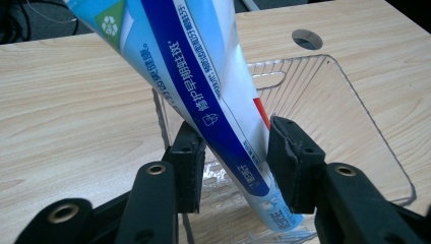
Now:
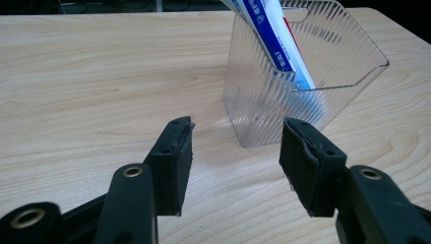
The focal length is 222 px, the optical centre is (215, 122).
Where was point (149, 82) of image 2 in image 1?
[72, 160]
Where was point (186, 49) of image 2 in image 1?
[130, 92]
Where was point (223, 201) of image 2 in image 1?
out of view
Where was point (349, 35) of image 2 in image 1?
[350, 116]
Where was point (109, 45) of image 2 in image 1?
[18, 98]
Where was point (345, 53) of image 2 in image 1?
[343, 141]
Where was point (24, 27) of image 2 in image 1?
out of view
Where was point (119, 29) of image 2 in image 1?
[37, 68]
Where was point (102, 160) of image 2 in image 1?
out of view
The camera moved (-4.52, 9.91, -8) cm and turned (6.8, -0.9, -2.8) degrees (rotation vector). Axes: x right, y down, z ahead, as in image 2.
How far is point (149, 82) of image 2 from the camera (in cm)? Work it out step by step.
In image 1: (72, 160)
Lens distortion: small
Without the rotation = (72, 160) rotated by (-6.8, 0.9, 2.8) degrees = (71, 180)
Parallax in y = 180 − 82 = 98 px
Pixels from centre = 180 − 122 = 58 px
Depth = (focal length × move down − pixels from centre × move ahead) / parallax = (222 × 9.91 − 58 × (-8)) / 98 = (2200.02 − (-464)) / 98 = 2664.02 / 98 = 27.2 cm
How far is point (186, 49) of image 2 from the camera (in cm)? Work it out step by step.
In image 1: (130, 92)
Lens distortion: small
Without the rotation = (130, 92) rotated by (-6.8, 0.9, 2.8) degrees = (136, 115)
Parallax in y = 115 − 49 = 66 px
Pixels from centre = 115 − 122 = -7 px
Depth = (focal length × move down − pixels from centre × move ahead) / parallax = (222 × 9.91 − (-7) × (-8)) / 66 = (2200.02 − 56) / 66 = 2144.02 / 66 = 32.5 cm
